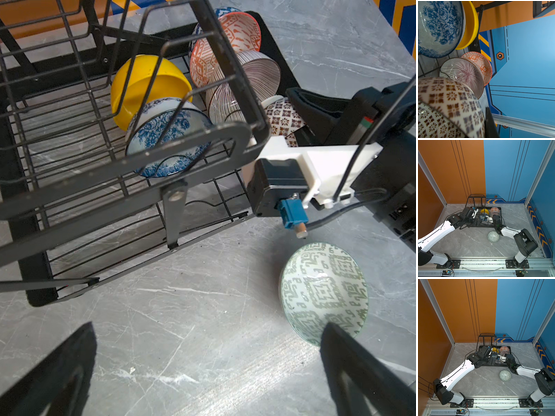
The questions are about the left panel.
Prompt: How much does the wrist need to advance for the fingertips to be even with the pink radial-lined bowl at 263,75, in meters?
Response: Around 0.319 m to go.

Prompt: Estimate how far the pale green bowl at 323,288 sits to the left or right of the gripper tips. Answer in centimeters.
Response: Close to 16.9 cm right.

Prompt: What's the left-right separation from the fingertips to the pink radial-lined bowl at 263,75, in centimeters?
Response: 8.2 cm right, approximately.

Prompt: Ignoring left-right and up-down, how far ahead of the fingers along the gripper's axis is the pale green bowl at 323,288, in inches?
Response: It's 7.5 in.

